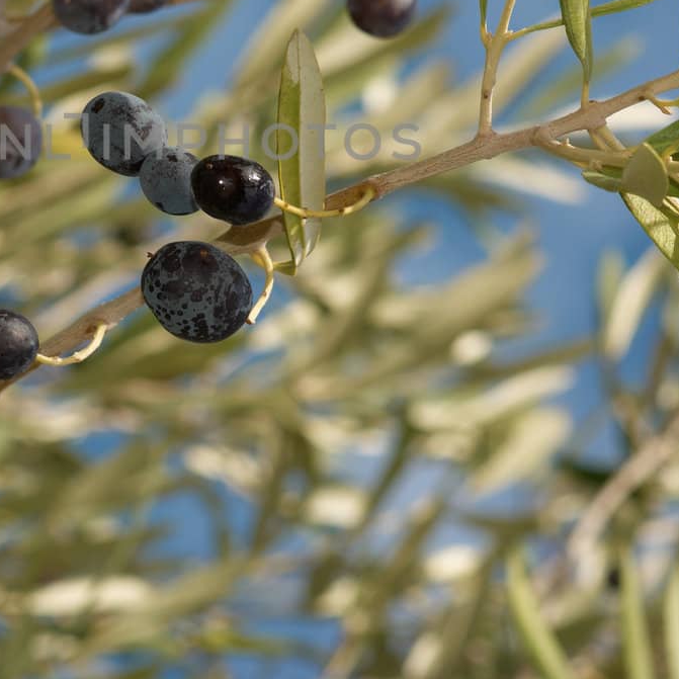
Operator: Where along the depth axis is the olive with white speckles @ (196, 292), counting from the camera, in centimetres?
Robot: 30.4 cm
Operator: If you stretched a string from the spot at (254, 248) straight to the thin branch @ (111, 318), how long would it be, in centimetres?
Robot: 2.4 cm
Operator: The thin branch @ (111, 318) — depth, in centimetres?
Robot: 29.9 cm
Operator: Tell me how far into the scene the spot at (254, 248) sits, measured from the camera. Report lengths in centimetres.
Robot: 30.7 cm
